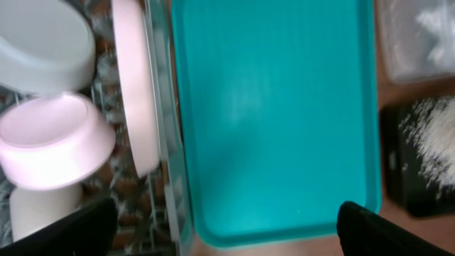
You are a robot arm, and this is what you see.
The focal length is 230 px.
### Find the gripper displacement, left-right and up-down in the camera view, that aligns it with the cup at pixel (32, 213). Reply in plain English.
Translate 8.3 inches to the left and 4.7 inches down.

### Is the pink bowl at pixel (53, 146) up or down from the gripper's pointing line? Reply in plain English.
In the gripper frame, pointing straight at the pink bowl at pixel (53, 146) requires the gripper to move down.

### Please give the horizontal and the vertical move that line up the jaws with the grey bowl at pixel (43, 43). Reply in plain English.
7.5 inches to the left and 1.9 inches up, then it's aligned.

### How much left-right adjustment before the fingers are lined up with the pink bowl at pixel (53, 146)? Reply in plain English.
I'd say 6.8 inches to the left.

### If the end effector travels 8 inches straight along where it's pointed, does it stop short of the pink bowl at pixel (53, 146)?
No.

